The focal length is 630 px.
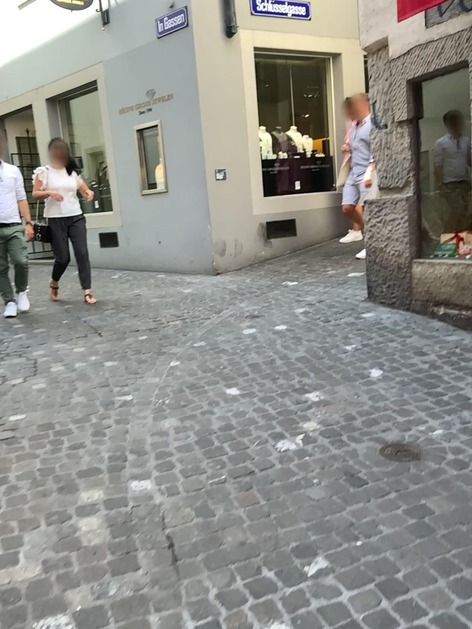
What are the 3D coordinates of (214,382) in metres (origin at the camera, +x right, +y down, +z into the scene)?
(-0.13, 0.41, 3.80)

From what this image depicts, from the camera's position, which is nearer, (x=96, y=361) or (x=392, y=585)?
(x=392, y=585)

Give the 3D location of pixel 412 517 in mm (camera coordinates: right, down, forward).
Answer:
(632, 728, 2268)

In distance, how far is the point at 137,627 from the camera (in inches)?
71.4

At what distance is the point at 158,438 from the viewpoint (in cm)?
307

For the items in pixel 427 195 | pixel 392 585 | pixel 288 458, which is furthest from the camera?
pixel 427 195

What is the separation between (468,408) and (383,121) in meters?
2.48

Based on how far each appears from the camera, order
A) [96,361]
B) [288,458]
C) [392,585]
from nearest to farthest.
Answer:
[392,585]
[288,458]
[96,361]

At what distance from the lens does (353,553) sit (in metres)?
2.09

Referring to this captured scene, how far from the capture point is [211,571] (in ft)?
6.72

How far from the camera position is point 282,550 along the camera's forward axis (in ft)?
7.00

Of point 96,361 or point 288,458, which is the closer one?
point 288,458

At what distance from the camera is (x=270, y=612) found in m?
1.84

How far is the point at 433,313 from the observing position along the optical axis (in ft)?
15.3

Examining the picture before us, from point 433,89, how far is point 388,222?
3.21 ft

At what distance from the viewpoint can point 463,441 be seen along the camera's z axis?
283 centimetres

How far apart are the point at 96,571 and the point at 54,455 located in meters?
0.94

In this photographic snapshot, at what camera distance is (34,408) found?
354cm

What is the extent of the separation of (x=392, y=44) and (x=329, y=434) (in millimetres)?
2995

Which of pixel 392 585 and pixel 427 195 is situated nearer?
pixel 392 585

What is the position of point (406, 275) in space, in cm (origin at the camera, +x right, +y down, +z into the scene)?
(129, -29, 480)

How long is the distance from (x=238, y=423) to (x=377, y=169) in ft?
8.42

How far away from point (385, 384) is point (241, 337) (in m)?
1.38
